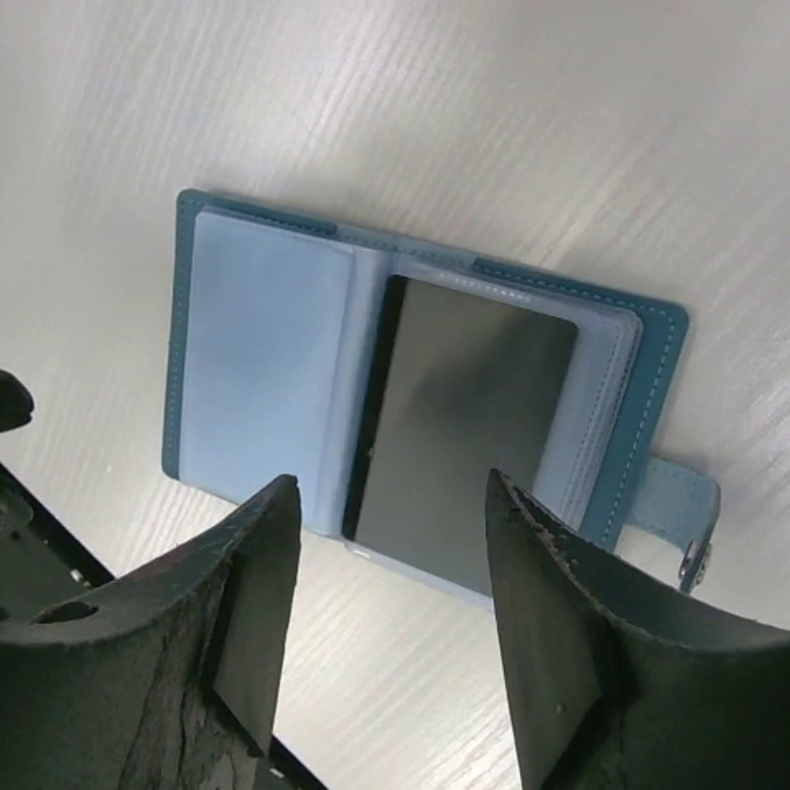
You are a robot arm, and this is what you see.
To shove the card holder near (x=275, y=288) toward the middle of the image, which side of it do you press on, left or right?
Left.
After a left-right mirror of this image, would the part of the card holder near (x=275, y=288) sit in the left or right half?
Right.
